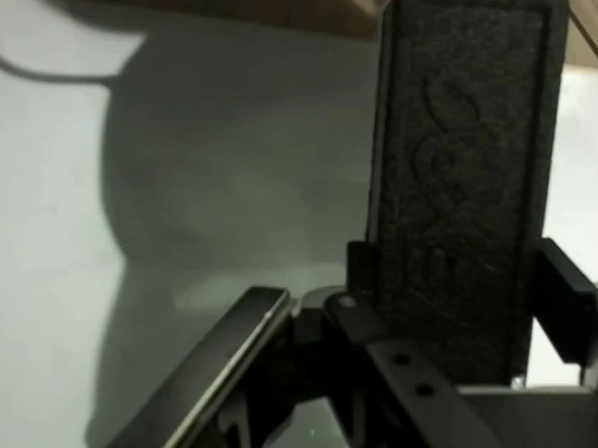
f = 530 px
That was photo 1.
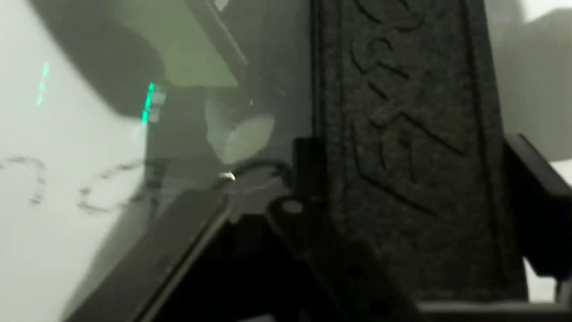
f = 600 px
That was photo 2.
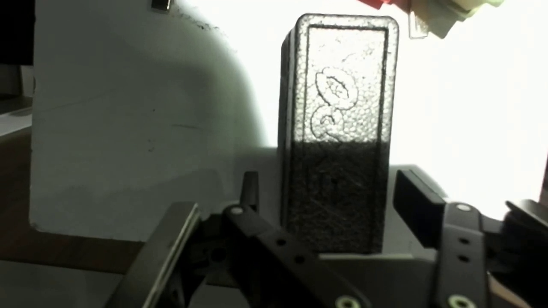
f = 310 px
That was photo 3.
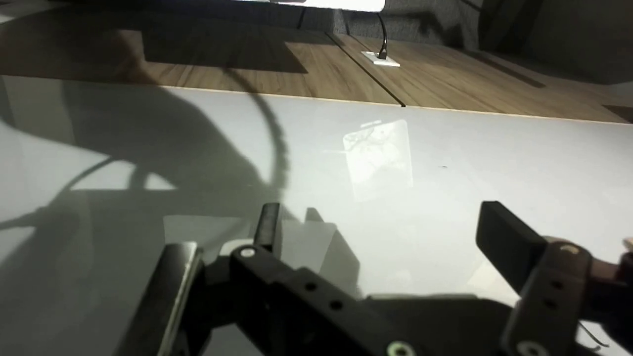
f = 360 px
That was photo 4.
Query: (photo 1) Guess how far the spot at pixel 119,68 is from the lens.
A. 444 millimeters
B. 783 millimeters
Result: A
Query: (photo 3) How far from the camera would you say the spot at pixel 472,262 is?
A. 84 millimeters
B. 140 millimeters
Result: A
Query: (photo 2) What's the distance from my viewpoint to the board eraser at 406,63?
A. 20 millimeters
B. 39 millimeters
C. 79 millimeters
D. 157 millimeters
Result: D
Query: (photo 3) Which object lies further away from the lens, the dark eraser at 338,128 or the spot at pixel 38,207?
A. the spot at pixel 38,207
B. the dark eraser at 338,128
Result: A
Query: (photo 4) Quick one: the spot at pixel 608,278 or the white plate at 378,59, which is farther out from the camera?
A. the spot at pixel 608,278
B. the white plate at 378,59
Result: B
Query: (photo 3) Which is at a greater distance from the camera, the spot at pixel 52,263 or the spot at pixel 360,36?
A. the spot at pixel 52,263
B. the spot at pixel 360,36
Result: A
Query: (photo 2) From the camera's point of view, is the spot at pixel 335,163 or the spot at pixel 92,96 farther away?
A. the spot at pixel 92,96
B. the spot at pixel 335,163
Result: A
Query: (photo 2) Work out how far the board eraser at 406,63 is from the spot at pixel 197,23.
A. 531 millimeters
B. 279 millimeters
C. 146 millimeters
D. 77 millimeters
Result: D
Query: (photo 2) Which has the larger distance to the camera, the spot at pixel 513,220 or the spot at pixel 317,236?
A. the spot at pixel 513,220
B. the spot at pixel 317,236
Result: A
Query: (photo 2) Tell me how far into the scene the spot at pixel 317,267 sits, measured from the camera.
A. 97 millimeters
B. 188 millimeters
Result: A
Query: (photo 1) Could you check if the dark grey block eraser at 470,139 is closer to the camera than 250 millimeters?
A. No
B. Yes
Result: B
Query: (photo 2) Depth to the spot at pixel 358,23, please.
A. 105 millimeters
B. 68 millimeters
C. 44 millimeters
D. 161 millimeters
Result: D
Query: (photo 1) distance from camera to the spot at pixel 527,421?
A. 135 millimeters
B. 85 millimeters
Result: B
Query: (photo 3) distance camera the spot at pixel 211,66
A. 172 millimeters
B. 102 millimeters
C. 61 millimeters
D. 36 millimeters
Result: A
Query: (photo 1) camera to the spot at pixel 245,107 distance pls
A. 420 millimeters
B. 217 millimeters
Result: A
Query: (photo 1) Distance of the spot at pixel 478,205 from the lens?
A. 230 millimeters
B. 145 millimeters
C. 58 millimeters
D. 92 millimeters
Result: B
